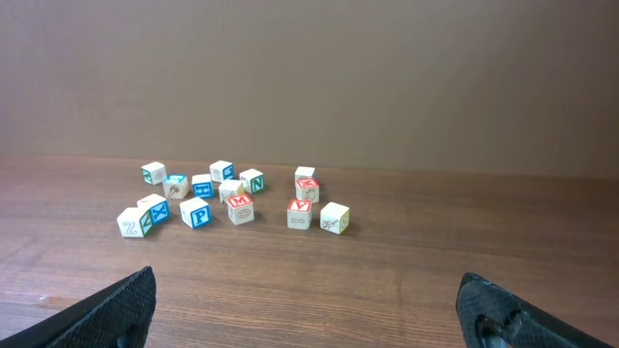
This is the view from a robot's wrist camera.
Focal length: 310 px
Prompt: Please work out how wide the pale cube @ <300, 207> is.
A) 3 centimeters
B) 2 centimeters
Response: A

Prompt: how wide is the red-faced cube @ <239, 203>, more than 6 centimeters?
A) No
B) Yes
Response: A

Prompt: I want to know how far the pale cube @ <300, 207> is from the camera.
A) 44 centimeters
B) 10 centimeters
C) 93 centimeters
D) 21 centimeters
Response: A

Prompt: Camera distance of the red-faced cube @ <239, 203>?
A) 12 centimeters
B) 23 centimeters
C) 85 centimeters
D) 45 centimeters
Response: D

